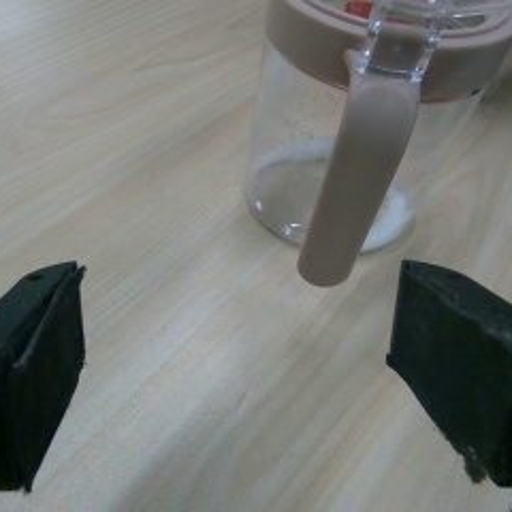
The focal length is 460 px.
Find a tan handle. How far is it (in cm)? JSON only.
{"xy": [382, 99], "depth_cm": 11.8}
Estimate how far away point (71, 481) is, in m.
0.14
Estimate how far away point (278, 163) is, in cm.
17.9
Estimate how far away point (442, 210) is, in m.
0.22
